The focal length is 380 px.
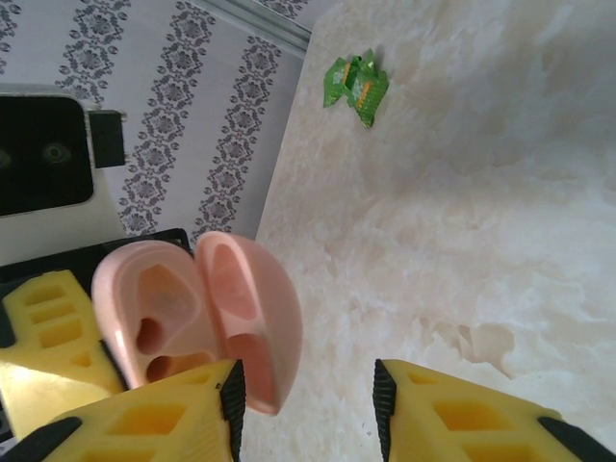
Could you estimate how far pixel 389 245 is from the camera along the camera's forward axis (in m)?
0.335

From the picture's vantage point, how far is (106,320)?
8.4 cm

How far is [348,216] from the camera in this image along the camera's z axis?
41.1 centimetres

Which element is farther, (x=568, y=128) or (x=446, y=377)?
(x=568, y=128)

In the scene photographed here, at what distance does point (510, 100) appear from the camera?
0.834ft

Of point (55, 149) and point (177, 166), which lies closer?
point (55, 149)

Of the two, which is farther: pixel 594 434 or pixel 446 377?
pixel 594 434

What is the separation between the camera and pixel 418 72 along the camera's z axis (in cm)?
36.0

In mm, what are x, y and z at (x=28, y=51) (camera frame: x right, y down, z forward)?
(-432, -284, 579)

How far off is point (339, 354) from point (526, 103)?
0.844 feet

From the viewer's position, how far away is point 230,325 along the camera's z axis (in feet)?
0.308

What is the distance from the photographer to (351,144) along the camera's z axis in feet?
1.461

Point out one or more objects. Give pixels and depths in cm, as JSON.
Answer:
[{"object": "crumpled green wrapper", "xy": [356, 86], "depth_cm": 42.5}]

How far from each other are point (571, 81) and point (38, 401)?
28.4 cm

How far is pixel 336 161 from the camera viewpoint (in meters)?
0.472

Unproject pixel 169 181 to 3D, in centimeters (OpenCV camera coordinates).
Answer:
(-24.9, -9.7, 68.0)

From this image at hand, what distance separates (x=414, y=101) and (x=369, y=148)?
7.1 centimetres

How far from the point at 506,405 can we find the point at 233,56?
0.755 m
